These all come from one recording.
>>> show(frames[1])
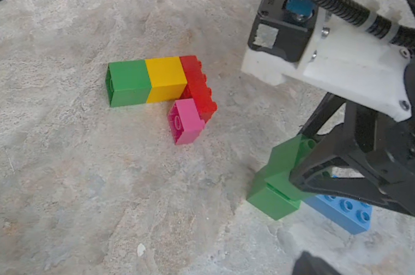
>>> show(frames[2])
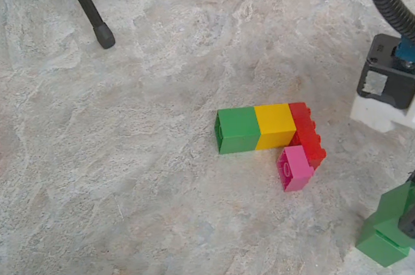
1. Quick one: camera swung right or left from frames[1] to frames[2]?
left
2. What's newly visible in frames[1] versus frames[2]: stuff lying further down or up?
down
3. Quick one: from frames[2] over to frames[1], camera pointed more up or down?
down
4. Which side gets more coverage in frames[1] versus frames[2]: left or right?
right
